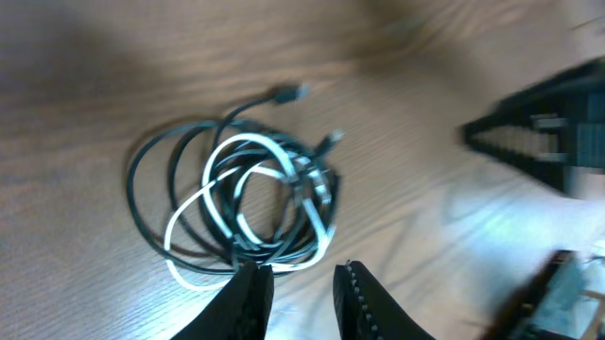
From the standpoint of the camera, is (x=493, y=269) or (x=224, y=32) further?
(x=493, y=269)

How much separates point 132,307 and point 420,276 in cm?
30.0

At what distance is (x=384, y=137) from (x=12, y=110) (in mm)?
338

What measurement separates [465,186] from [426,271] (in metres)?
0.137

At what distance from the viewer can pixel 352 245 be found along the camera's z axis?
0.327m

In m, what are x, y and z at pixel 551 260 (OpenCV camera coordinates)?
(0.403, 0.147, 0.496)

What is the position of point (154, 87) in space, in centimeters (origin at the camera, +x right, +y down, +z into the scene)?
(-12.7, -7.1, 25.9)

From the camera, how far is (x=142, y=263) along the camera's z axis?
238mm

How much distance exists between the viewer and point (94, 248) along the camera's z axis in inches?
8.86

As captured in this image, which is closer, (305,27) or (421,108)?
(305,27)

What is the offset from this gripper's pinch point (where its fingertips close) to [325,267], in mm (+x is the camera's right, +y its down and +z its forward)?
(22, 64, 214)

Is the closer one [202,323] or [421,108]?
[202,323]

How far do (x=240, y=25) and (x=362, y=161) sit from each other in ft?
0.627

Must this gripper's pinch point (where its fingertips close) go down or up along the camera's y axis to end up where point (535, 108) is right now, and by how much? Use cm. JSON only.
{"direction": "up", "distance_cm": 7.0}

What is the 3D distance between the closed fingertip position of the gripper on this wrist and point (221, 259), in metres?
0.189

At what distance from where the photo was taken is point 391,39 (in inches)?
15.62

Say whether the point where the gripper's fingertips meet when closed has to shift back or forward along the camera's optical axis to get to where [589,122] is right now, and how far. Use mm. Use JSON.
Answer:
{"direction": "forward", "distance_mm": 60}

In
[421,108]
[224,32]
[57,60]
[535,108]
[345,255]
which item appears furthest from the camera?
[421,108]

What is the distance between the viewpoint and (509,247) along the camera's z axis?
1.479 ft

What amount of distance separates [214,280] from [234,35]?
22.9 cm

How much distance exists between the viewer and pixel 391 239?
1.156 feet

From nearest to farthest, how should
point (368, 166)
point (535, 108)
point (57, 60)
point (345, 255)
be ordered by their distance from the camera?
point (535, 108)
point (57, 60)
point (345, 255)
point (368, 166)

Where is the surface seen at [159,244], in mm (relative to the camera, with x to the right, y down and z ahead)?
(-117, 59, 245)

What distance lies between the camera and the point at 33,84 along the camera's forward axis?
0.728ft

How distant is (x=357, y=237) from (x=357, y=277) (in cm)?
25.8

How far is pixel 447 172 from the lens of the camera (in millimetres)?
411

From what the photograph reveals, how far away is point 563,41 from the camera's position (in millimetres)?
625
